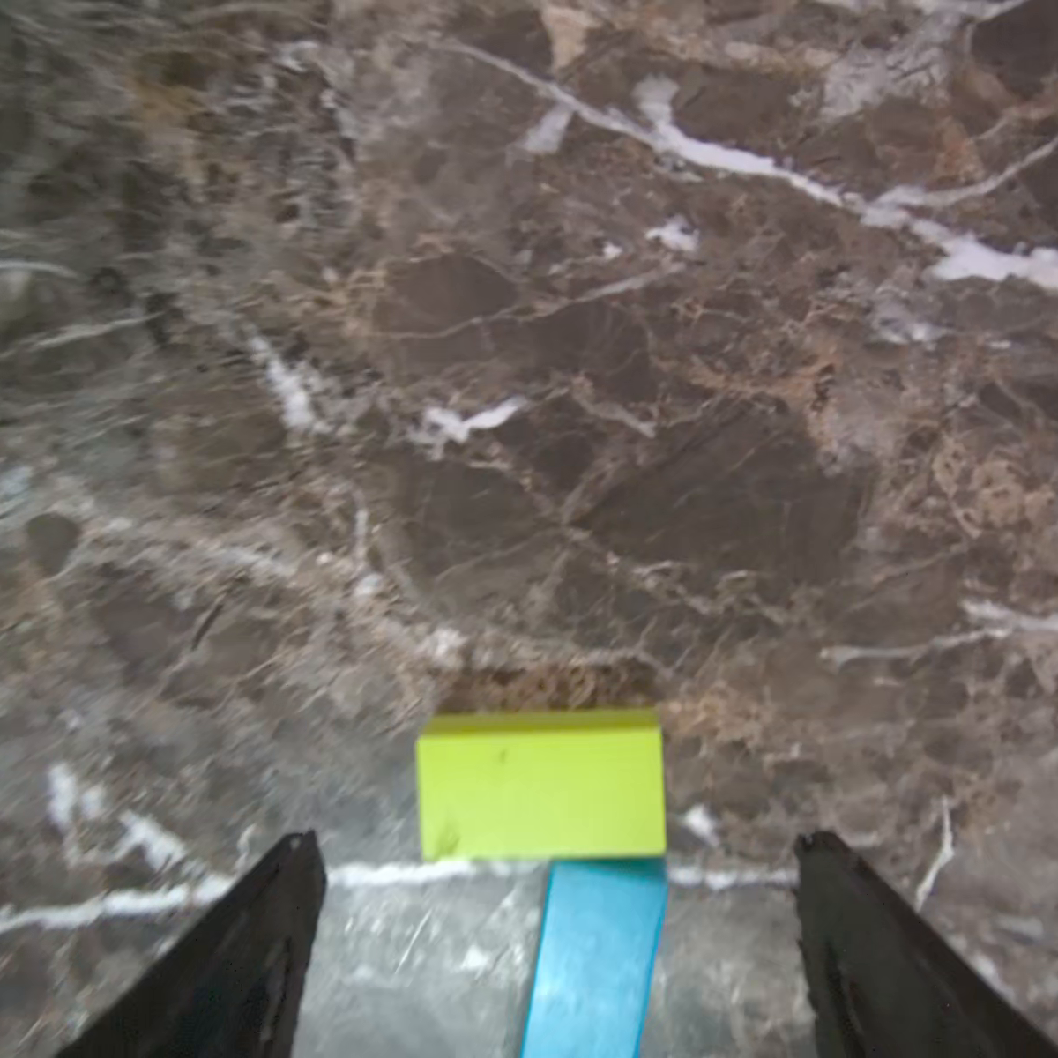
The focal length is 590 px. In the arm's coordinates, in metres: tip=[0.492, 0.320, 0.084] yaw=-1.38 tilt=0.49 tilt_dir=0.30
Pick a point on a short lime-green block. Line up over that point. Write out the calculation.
Short lime-green block: at (534, 784)
Spot straight below the gripper: (570, 757)
Offset right in the image ≈ -0.008 m
Offset up in the image ≈ -0.007 m
Image right, in the arm's axes = (cos(yaw), sin(yaw)) = (cos(-1.38), sin(-1.38)) = (0.190, -0.982)
Image up, in the arm's axes = (-sin(yaw), cos(yaw)) = (0.982, 0.190)
Move = offset right × image right + offset up × image up = -0.008 × (0.190, -0.982) + (-0.007) × (0.982, 0.190) = (-0.008, 0.007) m
Target = tip + move = (0.492, 0.320) + (-0.008, 0.007) = (0.484, 0.327) m
Distance to move = √((-0.008)² + 0.007²) = 0.011 m
Lined up before moving (within 0.02 m)? 0.011 < 0.02, so yes
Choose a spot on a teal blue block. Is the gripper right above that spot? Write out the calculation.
Teal blue block: at (604, 912)
Spot straight below the gripper: (570, 757)
Offset right in the image ≈ 0.008 m
Offset up in the image ≈ -0.036 m
Image right, in the arm's axes = (cos(yaw), sin(yaw)) = (cos(-1.38), sin(-1.38)) = (0.190, -0.982)
Image up, in the arm's axes = (-sin(yaw), cos(yaw)) = (0.982, 0.190)
Move = offset right × image right + offset up × image up = 0.008 × (0.190, -0.982) + (-0.036) × (0.982, 0.190) = (-0.034, -0.015) m
Target = tip + move = (0.492, 0.320) + (-0.034, -0.015) = (0.458, 0.305) m
Distance to move = √((-0.034)² + (-0.015)²) = 0.037 m
Lined up (within 0.02 m)? 0.037 ≥ 0.02, so no
